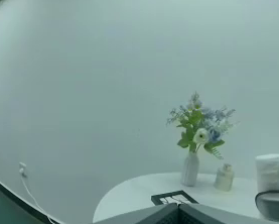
How far away does the point at (267, 92) sit from the point where this was shot? Give it in millimeters. Digits only.
=> 557
How far away does the cloth near (270, 172) sit from the point where this was shot? Give it in millimeters. Digits only.
=> 112
Which is closer to the camera if you compare the point at (75, 90) and the point at (238, 65)?
=> point at (238, 65)
Can you see whether the point at (247, 165) or the point at (64, 52) is farther from the camera?
=> point at (64, 52)
